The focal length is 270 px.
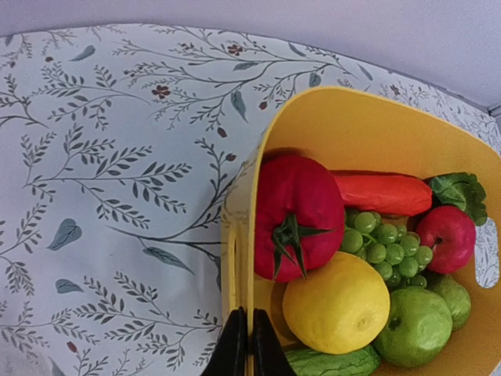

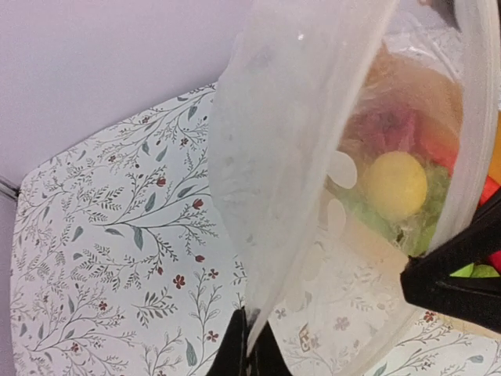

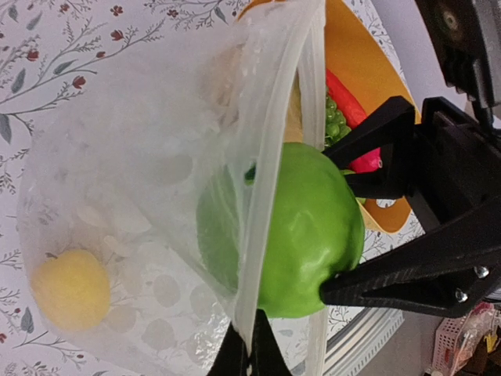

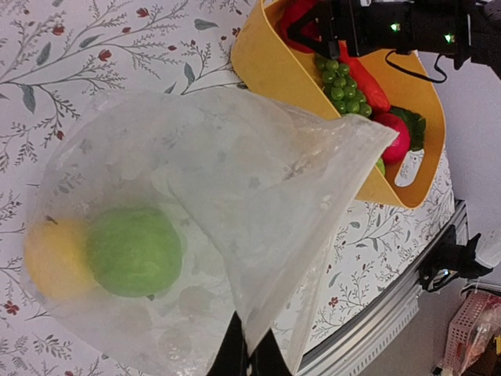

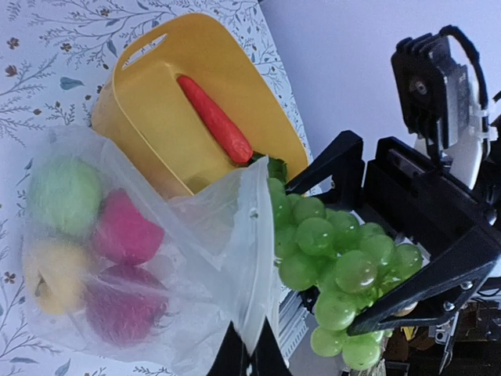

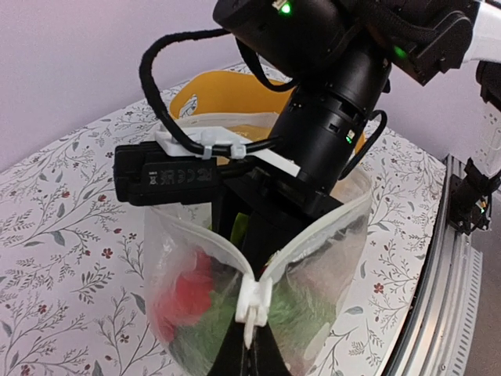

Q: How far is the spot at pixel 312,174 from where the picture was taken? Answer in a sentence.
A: It's about 151 millimetres away.
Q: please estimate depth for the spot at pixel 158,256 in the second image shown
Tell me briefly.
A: About 329 millimetres from the camera.
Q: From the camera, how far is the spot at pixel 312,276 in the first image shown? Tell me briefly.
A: Depth: 161 millimetres.
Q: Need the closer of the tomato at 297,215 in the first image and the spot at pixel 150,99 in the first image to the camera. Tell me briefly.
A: Closer: the tomato at 297,215 in the first image
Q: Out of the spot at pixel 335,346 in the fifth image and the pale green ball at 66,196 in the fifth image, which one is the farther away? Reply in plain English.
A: The pale green ball at 66,196 in the fifth image, by depth.
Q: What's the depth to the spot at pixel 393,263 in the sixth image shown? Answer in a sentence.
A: I'd estimate 377 millimetres.
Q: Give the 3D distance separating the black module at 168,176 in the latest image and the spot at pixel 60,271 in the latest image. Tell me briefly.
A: 319 millimetres or so.
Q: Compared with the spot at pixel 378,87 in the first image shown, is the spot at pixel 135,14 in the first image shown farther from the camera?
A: No.
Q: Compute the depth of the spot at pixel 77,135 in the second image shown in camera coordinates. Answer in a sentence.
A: It's about 468 millimetres away.
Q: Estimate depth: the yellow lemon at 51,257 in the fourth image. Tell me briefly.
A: Close to 191 millimetres.
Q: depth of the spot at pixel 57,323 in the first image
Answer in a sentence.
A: The camera is 146 millimetres from the spot at pixel 57,323 in the first image.
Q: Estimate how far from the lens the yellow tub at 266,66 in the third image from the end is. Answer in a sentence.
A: I'd say 245 millimetres.
